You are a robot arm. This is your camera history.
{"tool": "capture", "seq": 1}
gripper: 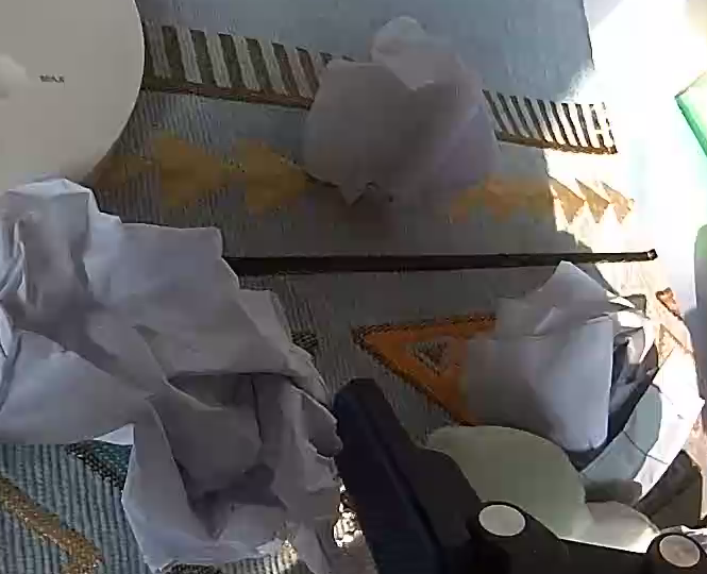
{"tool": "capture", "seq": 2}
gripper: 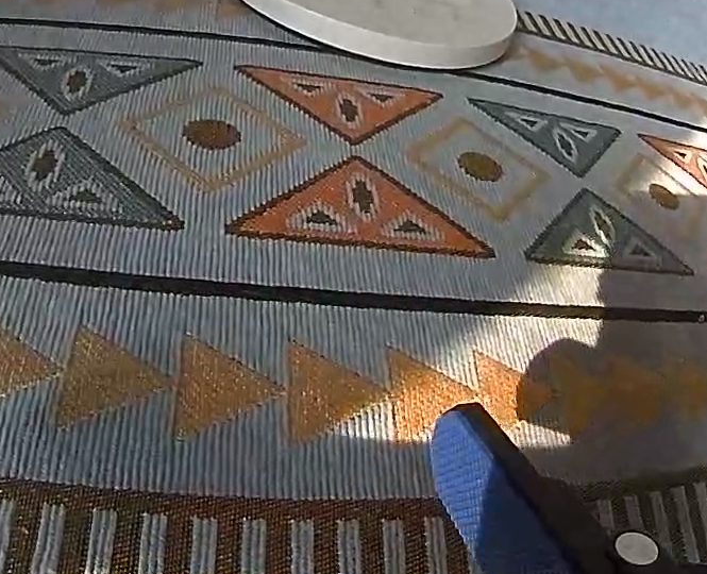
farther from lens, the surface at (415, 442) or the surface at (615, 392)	surface at (615, 392)
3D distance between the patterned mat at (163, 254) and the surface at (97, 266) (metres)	0.018
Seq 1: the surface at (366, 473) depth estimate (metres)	0.101
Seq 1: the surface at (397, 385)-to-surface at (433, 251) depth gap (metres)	0.034
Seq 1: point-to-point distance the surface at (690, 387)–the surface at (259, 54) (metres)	0.166
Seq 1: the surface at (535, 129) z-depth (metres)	0.300
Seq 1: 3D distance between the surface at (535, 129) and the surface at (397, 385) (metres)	0.176
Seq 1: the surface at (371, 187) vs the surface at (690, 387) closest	surface at (690, 387)
